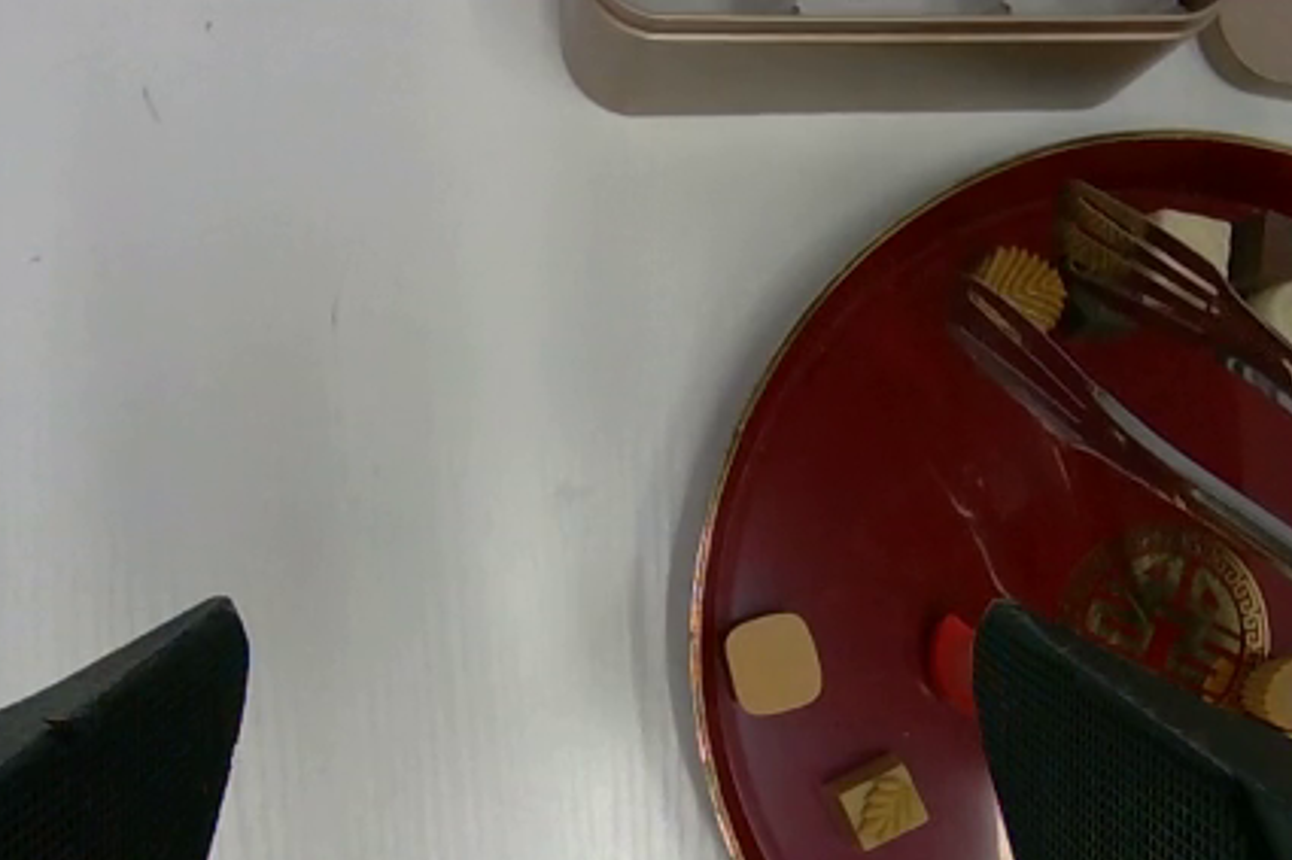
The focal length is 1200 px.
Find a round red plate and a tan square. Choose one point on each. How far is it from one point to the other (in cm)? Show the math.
Round red plate: pixel (892, 496), depth ≈ 35.6 cm
Tan square: pixel (770, 654), depth ≈ 34.0 cm
Difference in the image plane ≈ 5.9 cm
Depth difference = 35.6 − 34.0 = 1.6 cm
Total distance = √(difference in the image plane² + depth difference²) = √(5.9² + 1.6²) = 6.1 cm
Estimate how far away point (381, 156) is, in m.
0.35
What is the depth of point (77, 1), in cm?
34.3
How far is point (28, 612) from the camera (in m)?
0.33
